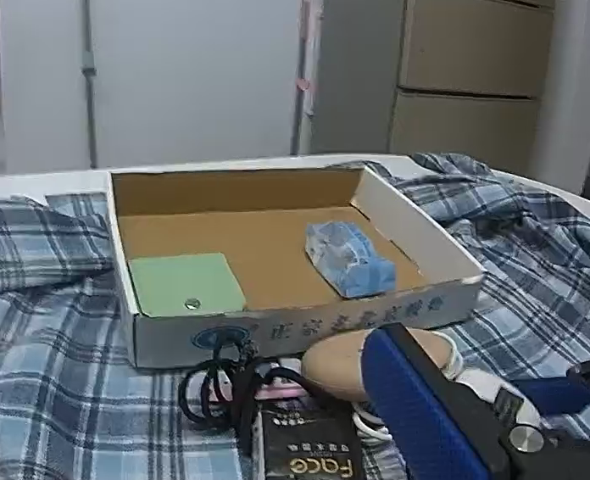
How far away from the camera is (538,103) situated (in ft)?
4.443

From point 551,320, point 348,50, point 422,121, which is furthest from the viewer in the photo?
point 348,50

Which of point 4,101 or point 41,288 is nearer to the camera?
point 41,288

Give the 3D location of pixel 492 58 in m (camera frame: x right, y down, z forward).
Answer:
(0.527, -0.431, 1.212)

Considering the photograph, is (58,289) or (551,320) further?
(551,320)

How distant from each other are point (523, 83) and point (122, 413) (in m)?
1.370

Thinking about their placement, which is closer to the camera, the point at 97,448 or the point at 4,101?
the point at 97,448

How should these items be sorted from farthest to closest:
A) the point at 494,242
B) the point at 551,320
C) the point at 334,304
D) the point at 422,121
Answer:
the point at 422,121
the point at 494,242
the point at 551,320
the point at 334,304

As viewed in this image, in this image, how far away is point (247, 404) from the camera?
249 millimetres

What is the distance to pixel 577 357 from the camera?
13.38 inches

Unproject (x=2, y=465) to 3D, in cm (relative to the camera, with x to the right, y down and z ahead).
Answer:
(-11.6, 10.1, 18.2)

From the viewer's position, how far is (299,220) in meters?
0.458

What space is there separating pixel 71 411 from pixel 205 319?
0.084 metres

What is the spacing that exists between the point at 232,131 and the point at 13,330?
1.341 m

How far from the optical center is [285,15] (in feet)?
4.751

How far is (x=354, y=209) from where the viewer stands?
49.1 cm

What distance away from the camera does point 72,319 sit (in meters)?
0.298

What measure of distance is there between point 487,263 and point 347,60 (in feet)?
3.512

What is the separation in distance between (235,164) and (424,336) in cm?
34.4

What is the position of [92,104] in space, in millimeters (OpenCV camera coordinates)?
(-559, -378, 1343)

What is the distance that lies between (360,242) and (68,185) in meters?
0.286

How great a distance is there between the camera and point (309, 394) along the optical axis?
253 mm

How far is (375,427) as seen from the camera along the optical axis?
9.78 inches
